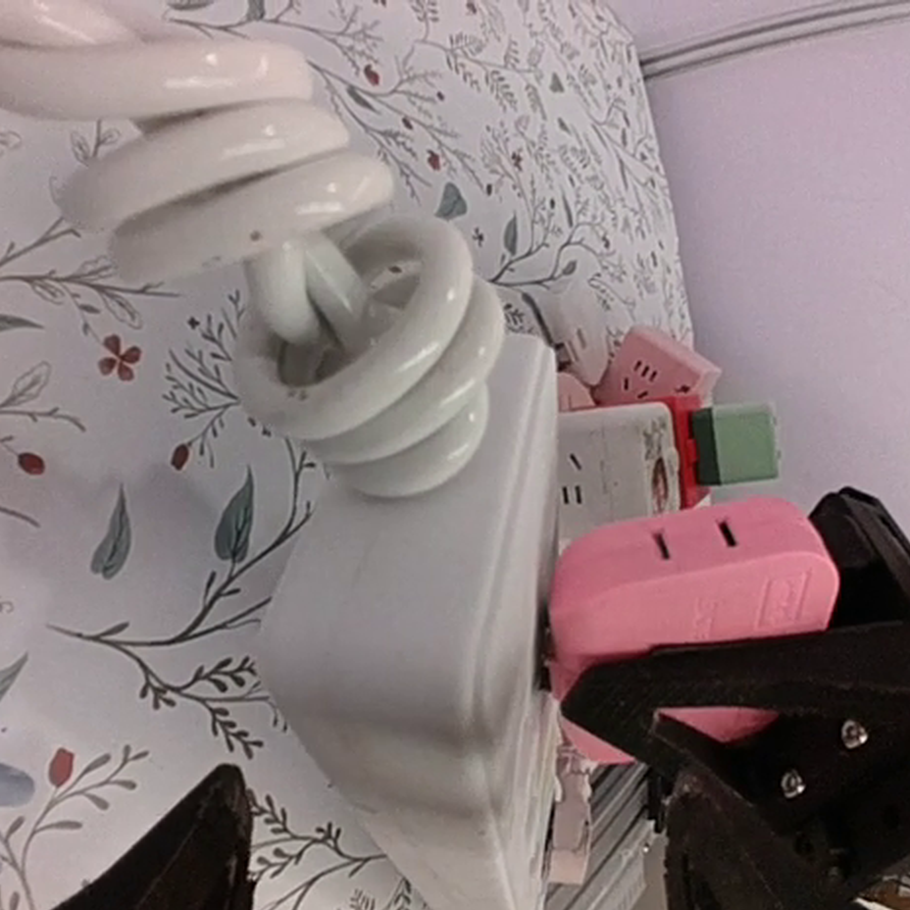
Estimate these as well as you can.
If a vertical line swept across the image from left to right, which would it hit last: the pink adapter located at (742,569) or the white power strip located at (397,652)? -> the pink adapter
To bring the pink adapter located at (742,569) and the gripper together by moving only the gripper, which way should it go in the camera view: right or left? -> right
